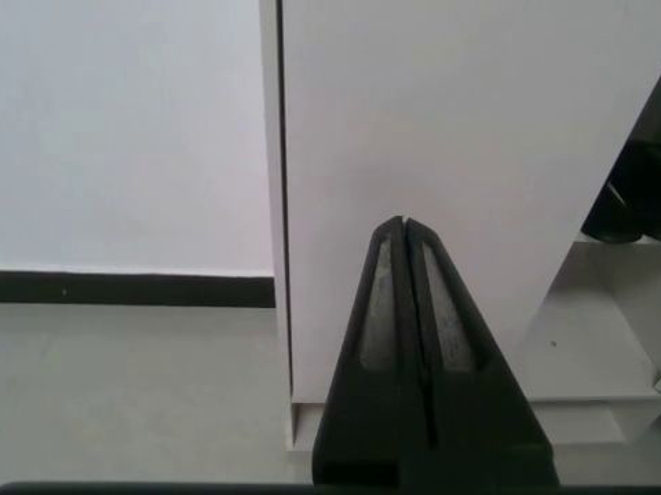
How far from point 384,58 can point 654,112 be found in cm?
52.6

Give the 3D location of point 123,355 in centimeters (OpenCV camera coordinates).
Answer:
(-32.3, 16.9, 72.8)

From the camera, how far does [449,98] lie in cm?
27.4

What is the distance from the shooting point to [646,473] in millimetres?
615

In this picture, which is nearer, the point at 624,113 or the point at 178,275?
the point at 624,113

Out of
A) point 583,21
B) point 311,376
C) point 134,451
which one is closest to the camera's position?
point 583,21

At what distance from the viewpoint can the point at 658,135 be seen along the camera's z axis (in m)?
0.586

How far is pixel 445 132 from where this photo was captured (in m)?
0.290

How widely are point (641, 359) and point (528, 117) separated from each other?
491mm

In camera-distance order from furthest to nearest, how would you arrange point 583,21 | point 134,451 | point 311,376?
point 134,451 → point 311,376 → point 583,21

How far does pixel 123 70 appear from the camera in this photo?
21.79 inches

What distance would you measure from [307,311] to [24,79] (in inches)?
18.11

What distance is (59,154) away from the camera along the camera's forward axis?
629 millimetres

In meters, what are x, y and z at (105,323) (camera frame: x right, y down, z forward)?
(-0.369, 0.126, 0.769)

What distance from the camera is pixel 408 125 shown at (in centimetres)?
28.5

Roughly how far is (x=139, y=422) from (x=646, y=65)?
704 millimetres

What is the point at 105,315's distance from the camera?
781 millimetres

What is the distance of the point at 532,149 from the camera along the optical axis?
0.988 feet

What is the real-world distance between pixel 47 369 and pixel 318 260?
574 mm

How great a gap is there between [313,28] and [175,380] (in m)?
0.600

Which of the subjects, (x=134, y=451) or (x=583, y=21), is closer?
(x=583, y=21)

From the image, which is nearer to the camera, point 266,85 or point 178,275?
point 266,85

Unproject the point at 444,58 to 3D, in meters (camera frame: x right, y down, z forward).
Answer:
(0.066, -0.110, 0.258)
